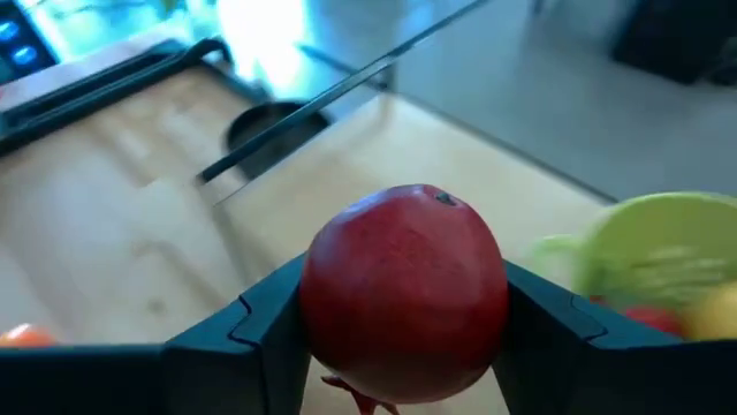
**Question:** Estimate depth: point (297, 322).
**Answer:** 0.08 m

**Question:** Depth of point (511, 294) from the viewer?
**Answer:** 0.08 m

**Question:** Depth of point (674, 46) from the viewer?
**Answer:** 1.99 m

**Question:** Which is farther from the spot the photo was taken from, point (423, 34) or point (370, 254)?
**Answer:** Point (423, 34)

